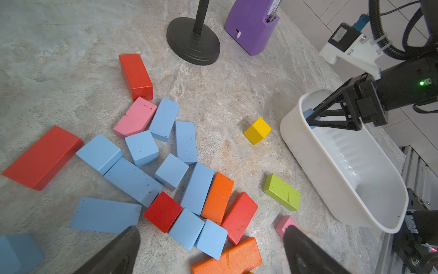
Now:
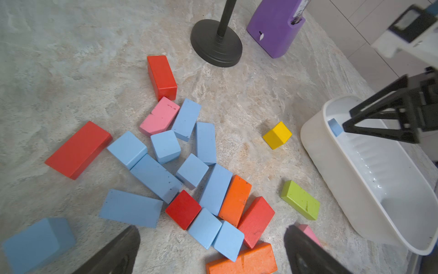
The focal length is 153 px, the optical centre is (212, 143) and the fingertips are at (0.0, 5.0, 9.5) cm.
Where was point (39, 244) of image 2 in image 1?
out of view
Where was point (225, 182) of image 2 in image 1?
[207, 180]
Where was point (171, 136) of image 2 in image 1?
[147, 137]
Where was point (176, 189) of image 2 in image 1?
[155, 192]
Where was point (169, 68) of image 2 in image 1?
[143, 66]
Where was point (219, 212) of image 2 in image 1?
[202, 211]
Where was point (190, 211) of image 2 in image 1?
[170, 213]
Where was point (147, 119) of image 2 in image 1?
[121, 121]
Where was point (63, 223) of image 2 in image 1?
[27, 239]
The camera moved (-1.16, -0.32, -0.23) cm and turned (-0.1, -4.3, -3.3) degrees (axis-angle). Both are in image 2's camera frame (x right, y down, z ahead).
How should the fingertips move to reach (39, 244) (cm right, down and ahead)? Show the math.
Same point in image 1: out of view, so can't triangulate
Estimated depth ≈ 12.4 cm
Right of the camera ≈ -14.2 cm
Down from the camera ≈ 7.7 cm
Offset = (right, down, depth) - fingertips = (-14.2, 7.7, 12.4) - (0.0, 5.0, 9.5) = (-14.2, 2.7, 2.9) cm
Between the fingers? no
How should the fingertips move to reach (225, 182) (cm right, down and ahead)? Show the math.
Same point in image 1: (207, 180)
Lens distortion: small
Corrected for the turn = (207, 180) rotated by (0.1, 4.3, 3.3) degrees = (216, 180)
Parallax in x = 216 - 225 = -9 px, too small to triangulate
Estimated depth ≈ 20.5 cm
Right of the camera ≈ 1.7 cm
Down from the camera ≈ 4.9 cm
Offset = (right, down, depth) - fingertips = (1.7, 4.9, 20.5) - (0.0, 5.0, 9.5) = (1.7, -0.1, 11.0) cm
Between the fingers? no
